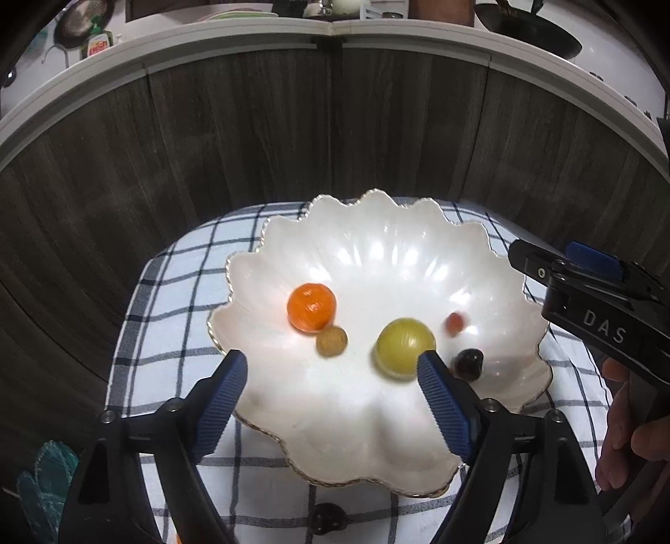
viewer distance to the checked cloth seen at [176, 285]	27.5 centimeters
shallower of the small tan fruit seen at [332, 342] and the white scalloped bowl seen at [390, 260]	the small tan fruit
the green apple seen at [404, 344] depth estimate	18.6 centimeters
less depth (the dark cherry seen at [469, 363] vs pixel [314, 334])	the dark cherry seen at [469, 363]
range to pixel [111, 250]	33.5 centimeters
